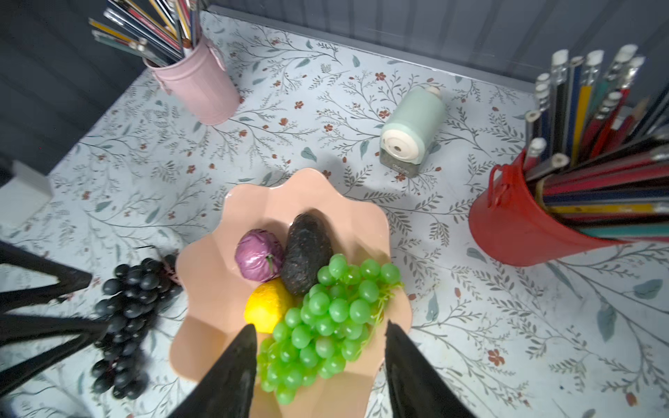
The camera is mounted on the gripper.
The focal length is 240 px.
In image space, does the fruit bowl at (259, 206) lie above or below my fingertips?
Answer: In the camera image, the fruit bowl at (259, 206) is above the fingertips.
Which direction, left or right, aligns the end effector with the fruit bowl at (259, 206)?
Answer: For the fruit bowl at (259, 206), it's left.
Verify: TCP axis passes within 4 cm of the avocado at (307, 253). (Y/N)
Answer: N
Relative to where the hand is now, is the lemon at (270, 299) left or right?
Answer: Confirmed: left.
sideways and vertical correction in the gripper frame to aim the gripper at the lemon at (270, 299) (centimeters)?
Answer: Go 5.2 cm left and 10.9 cm down.
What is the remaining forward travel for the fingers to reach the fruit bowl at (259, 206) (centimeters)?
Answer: 20.9 cm ahead.
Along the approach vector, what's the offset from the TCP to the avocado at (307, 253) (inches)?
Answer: Estimated 5.6 in.
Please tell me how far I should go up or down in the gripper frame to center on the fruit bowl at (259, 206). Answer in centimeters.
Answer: The gripper should go 5.3 cm down.
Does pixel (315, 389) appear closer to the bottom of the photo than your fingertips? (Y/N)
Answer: Y.
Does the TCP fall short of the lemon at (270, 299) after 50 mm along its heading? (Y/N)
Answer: Y
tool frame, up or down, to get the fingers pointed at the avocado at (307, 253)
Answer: Shift down.
